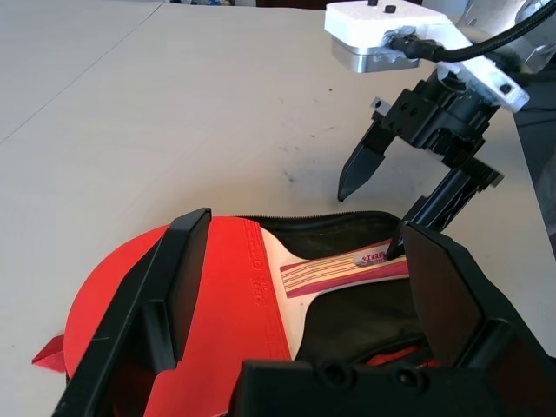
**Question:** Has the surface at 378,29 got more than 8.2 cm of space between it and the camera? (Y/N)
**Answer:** Y

